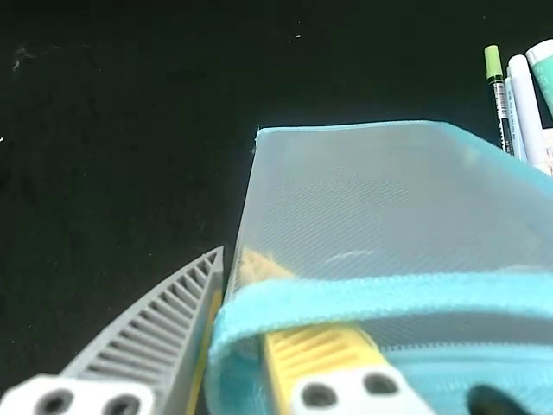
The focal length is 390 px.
* **camera-to-spot at pixel (149,271) distance:** 10.8 inches
* **lens-to-spot at pixel (436,33) distance:** 12.1 inches
* **depth to the spot at pixel (487,24):** 12.2 inches
* **farther one between the spot at pixel (327,351) and the spot at pixel (36,203):** The spot at pixel (36,203)
* **the spot at pixel (70,142) camera range:** 11.7 inches
* **the spot at pixel (49,49) depth from viewpoint:** 12.4 inches
* **the spot at pixel (327,351)–the spot at pixel (49,49) distance:** 13.2 inches
